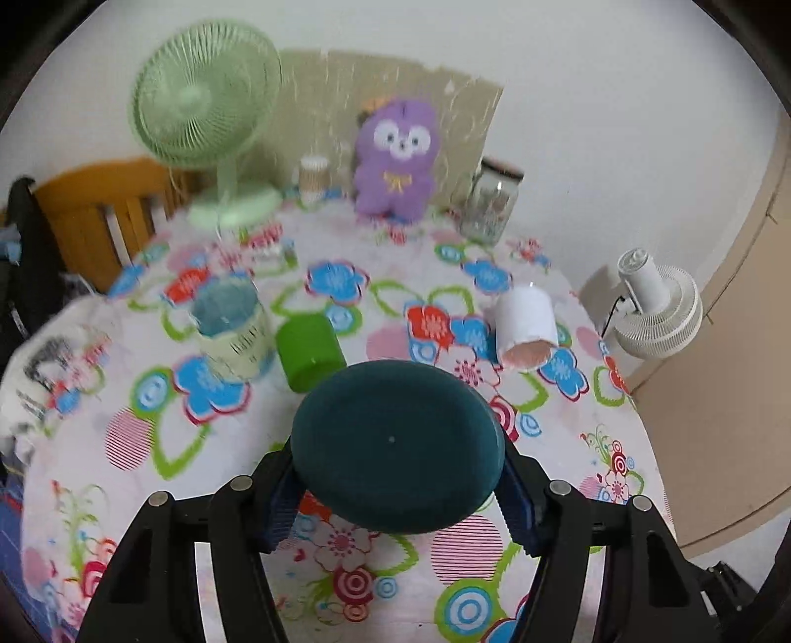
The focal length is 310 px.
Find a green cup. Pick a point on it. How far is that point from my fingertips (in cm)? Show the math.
Where the fingertips would meet: pixel (397, 424), depth ≈ 13.1 cm
Green cup: pixel (309, 349), depth ≈ 22.2 cm
Ahead = object depth - fingertip depth = 22.2 - 13.1 = 9.1 cm
Right of the fingertips ≈ -6.7 cm
Down from the fingertips ≈ -3.2 cm
Distance = √(ahead² + right² + down²) = √(9.1² + (-6.7)² + (-3.2)²) = 11.7 cm
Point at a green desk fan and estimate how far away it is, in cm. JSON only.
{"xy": [204, 121], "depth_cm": 23.6}
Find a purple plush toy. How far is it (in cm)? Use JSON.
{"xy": [399, 139], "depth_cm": 40.7}
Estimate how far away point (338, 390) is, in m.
0.091
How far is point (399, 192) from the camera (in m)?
0.449
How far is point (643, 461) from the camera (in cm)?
26.0
